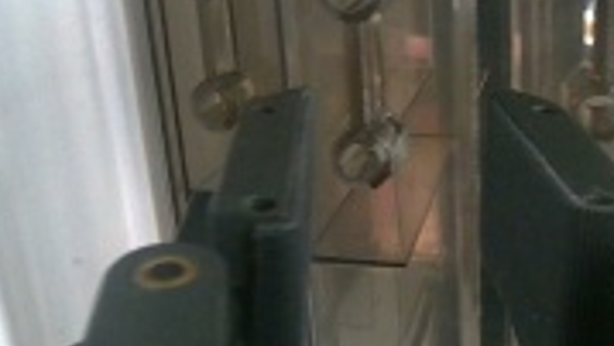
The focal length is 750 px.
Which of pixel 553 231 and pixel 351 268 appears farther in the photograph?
pixel 351 268

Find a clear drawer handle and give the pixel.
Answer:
(365, 66)

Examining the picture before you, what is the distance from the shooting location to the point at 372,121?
0.390 ft

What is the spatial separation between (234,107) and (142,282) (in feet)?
0.22

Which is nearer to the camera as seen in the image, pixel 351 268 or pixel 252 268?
pixel 252 268

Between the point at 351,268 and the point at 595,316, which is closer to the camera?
the point at 595,316

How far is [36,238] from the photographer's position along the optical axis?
12.3cm

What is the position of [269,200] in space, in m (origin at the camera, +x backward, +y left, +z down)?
(-0.074, 0.004, 0.003)

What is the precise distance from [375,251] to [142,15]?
0.06 metres

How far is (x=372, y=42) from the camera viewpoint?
4.47 inches

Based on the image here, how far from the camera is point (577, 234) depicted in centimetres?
7.2

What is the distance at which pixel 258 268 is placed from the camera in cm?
7.0

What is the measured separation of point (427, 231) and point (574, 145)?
0.163ft

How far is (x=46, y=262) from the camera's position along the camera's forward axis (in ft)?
0.41

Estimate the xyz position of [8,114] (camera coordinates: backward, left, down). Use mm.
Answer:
(-114, 46, -9)

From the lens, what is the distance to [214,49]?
0.13 m

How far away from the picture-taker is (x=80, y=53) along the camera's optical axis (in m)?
0.13

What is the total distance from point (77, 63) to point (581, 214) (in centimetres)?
9.1
